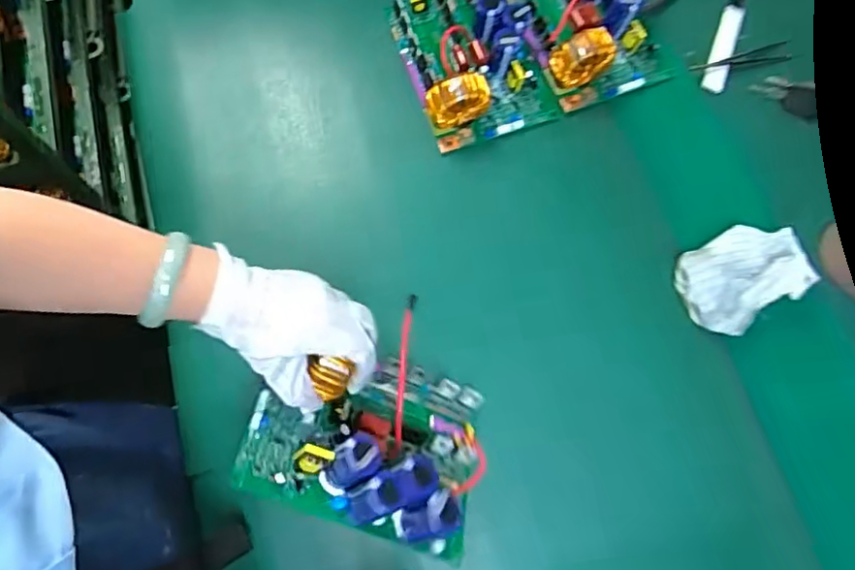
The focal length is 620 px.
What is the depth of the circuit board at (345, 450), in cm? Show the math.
Opposite edges: (259, 392), (485, 471)
True size parallel to the image plane ≈ 19.3 cm
Apparent size = √((485 - 259)² + (471 - 392)²) = 239 px
Depth = focal length · true size / apparent size = 620 · 19.3 / 239 = 50.1 cm
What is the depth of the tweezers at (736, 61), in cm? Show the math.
Opposite edges: (690, 70), (788, 50)
True size parallel to the image plane ≈ 11.4 cm
Apparent size = √((788 - 690)² + (70 - 50)²) = 100 px
Depth = focal length · true size / apparent size = 620 · 11.4 / 100 = 70.7 cm
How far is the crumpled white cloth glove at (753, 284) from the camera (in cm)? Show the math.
Opposite edges: (685, 309), (801, 245)
True size parallel to the image plane ≈ 13.0 cm
Apparent size = √((801 - 685)² + (309 - 245)²) = 132 px
Depth = focal length · true size / apparent size = 620 · 13.0 / 132 = 61.1 cm
